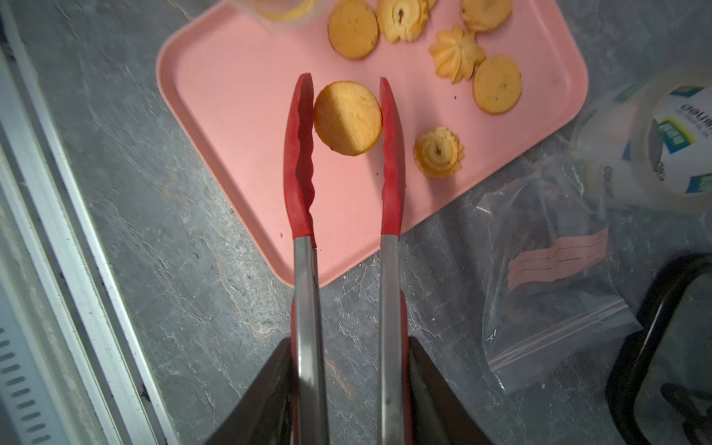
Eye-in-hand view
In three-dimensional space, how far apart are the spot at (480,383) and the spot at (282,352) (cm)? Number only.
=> 25.2
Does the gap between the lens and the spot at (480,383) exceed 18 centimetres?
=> yes
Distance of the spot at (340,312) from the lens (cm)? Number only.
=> 22.7
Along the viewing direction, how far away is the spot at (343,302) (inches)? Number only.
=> 8.9
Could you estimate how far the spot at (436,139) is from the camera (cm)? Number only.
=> 21.0
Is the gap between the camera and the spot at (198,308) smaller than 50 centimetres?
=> yes
